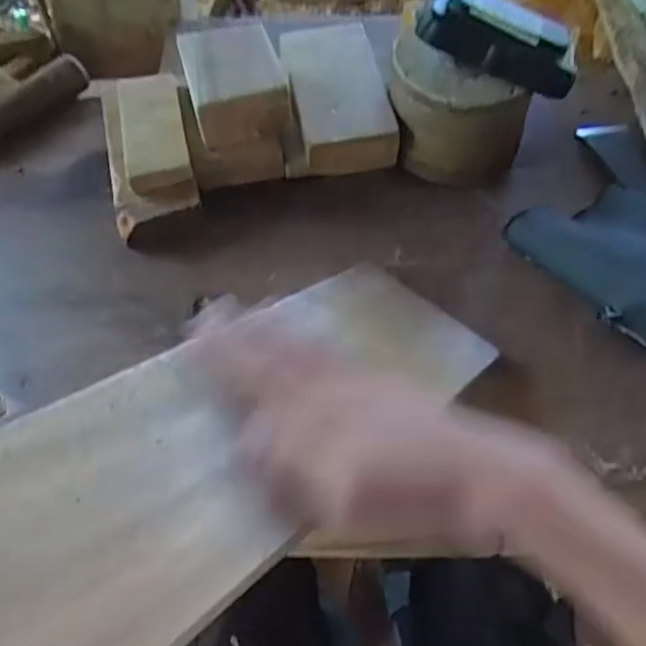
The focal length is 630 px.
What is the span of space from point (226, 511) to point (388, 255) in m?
0.250

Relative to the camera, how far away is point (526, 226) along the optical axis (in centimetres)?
42.1

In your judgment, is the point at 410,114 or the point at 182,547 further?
the point at 410,114

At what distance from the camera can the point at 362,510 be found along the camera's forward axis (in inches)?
9.06

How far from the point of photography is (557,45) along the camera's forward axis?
1.341 feet

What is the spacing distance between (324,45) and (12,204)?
0.863ft

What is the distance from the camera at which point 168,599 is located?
0.204m

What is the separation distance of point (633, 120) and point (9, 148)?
1.620 ft

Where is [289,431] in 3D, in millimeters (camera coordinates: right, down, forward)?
(-14, 44, 254)

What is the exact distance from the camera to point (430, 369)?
0.320 meters

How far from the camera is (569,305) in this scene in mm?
411

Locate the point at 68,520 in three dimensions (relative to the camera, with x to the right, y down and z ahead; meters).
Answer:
(-0.086, 0.067, 0.214)

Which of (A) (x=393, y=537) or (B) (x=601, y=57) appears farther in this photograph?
(B) (x=601, y=57)

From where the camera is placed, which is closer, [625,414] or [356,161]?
[625,414]

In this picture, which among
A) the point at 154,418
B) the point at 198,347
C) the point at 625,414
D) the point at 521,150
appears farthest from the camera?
the point at 521,150

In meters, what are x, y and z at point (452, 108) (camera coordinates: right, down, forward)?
(0.085, -0.141, 0.415)

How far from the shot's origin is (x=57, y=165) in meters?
0.481

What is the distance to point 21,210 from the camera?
453mm

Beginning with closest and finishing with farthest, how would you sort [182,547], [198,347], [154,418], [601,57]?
1. [182,547]
2. [154,418]
3. [198,347]
4. [601,57]

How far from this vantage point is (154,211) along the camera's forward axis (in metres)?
0.424

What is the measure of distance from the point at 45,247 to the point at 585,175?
392mm

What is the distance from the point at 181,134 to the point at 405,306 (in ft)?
0.649

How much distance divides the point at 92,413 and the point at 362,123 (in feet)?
0.931
